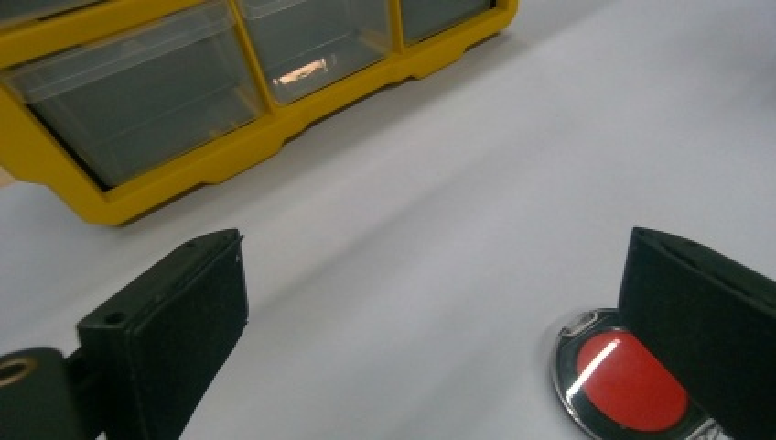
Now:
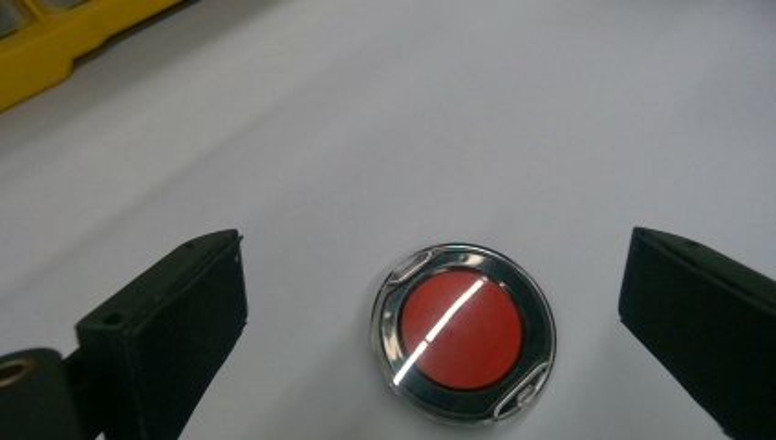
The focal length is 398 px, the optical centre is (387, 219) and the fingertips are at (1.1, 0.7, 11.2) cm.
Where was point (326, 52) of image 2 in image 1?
[481, 141]
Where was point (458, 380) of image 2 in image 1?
[632, 422]
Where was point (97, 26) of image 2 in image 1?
[306, 116]
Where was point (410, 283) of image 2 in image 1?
[581, 337]
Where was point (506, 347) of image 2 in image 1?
[673, 400]
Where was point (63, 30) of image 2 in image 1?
[285, 119]
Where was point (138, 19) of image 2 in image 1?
[331, 110]
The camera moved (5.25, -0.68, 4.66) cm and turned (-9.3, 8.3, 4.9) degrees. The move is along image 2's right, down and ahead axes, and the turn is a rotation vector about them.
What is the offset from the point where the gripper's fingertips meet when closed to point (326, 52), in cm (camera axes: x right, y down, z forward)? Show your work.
Match in image 1: (481, 141)
Lens distortion: small
Without the rotation = (481, 141) rotated by (9.3, -8.3, -4.9) degrees = (415, 68)
Shift in x = 415 - 326 = 89 px
Pixels from centre = 415 - 387 = 28 px
Depth = (focal length * move right - pixels from centre * move ahead) / shift = (398 * 5.25 - 28 * 4.66) / 89 = (2089.5 - 130.48) / 89 = 1959.02 / 89 = 22.0 cm
Right of the camera = (x - centre x) * depth / focal length = (326 - 387) * 22.0 / 398 = -3.4 cm
Down from the camera = (y - centre y) * depth / focal length = (52 - 219) * 22.0 / 398 = -9.2 cm
Offset = (right, down, depth) - fingertips = (-3.4, -9.2, 22.0) - (1.1, 0.7, 11.2) = (-4.5, -9.9, 10.8) cm
If I closed now, would that point be between the fingertips? no
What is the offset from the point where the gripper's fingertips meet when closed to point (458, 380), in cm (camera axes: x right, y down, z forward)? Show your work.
Match in image 1: (632, 422)
Lens distortion: small
Without the rotation = (632, 422) rotated by (9.3, -8.3, -4.9) degrees = (559, 319)
Shift in x = 559 - 458 = 101 px
Pixels from centre = 559 - 387 = 172 px
Depth = (focal length * move right - pixels from centre * move ahead) / shift = (398 * 5.25 - 172 * 4.66) / 101 = (2089.5 - 801.52) / 101 = 1287.98 / 101 = 12.8 cm
Right of the camera = (x - centre x) * depth / focal length = (458 - 387) * 12.8 / 398 = 2.3 cm
Down from the camera = (y - centre y) * depth / focal length = (380 - 219) * 12.8 / 398 = 5.2 cm
Offset = (right, down, depth) - fingertips = (2.3, 5.2, 12.8) - (1.1, 0.7, 11.2) = (1.2, 4.5, 1.6) cm
If I closed now, would that point be between the fingertips? no
